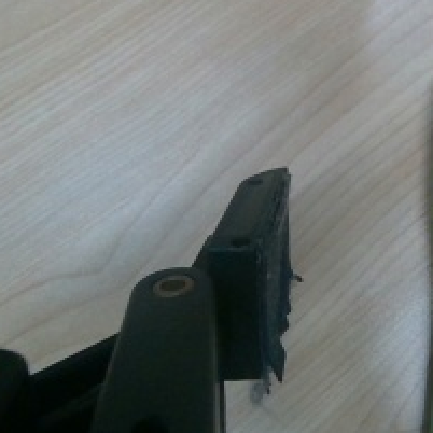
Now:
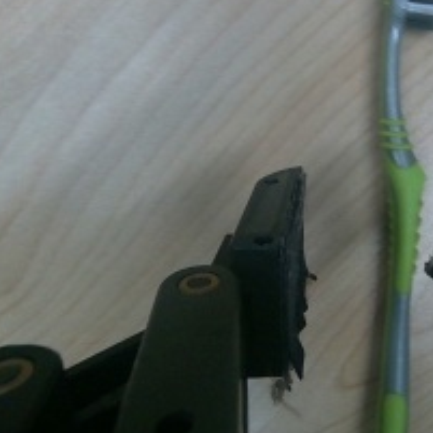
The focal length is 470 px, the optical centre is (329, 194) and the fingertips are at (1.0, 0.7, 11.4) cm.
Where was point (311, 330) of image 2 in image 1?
[366, 378]
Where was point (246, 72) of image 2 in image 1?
[332, 167]
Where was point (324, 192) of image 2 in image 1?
[387, 263]
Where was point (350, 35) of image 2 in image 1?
[411, 143]
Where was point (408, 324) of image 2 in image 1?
out of view
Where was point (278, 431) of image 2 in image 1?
out of view
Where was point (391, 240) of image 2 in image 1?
out of view
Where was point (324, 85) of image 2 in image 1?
[390, 179]
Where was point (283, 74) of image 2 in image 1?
[359, 169]
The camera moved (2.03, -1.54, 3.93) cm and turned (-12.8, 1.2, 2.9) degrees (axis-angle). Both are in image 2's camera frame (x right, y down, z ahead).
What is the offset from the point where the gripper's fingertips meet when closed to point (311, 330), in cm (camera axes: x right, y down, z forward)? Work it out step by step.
Match in image 1: (366, 378)
Lens distortion: small
With the camera's turn undone = (366, 378) rotated by (12.8, -1.2, -2.9) degrees = (360, 263)
Parallax in y = 263 − 330 = -67 px
Pixels from centre = 263 − 194 = 69 px
Depth = (focal length × move down − pixels from centre × move ahead) ÷ parallax = (470 × (-1.54) − 69 × 3.93) ÷ (-67) = (-723.8 − 271.17) ÷ (-67) = -994.97 ÷ (-67) = 14.9 cm
Right of the camera = (x − centre x) × depth ÷ focal length = (311 − 329) × 14.9 ÷ 470 = -0.6 cm
Down from the camera = (y − centre y) × depth ÷ focal length = (330 − 194) × 14.9 ÷ 470 = 4.3 cm
Offset = (right, down, depth) − fingertips = (-0.6, 4.3, 14.9) − (1.0, 0.7, 11.4) = (-1.6, 3.6, 3.5) cm
Would the fingertips close on that exact spot? no
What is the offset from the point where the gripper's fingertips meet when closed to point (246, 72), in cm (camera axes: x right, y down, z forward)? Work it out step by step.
Match in image 1: (332, 167)
Lens distortion: small
With the camera's turn undone = (332, 167) rotated by (12.8, -1.2, -2.9) degrees = (318, 59)
Parallax in x = 318 − 246 = 72 px
Pixels from centre = 318 − 329 = -11 px
Depth = (focal length × move right − pixels from centre × move ahead) ÷ parallax = (470 × 2.03 − (-11) × 3.93) ÷ 72 = (954.1 − (-43.23)) ÷ 72 = 997.33 ÷ 72 = 13.9 cm
Right of the camera = (x − centre x) × depth ÷ focal length = (246 − 329) × 13.9 ÷ 470 = -2.5 cm
Down from the camera = (y − centre y) × depth ÷ focal length = (72 − 194) × 13.9 ÷ 470 = -3.6 cm
Offset = (right, down, depth) − fingertips = (-2.5, -3.6, 13.9) − (1.0, 0.7, 11.4) = (-3.5, -4.3, 2.5) cm
Would the fingertips close on that exact spot? no
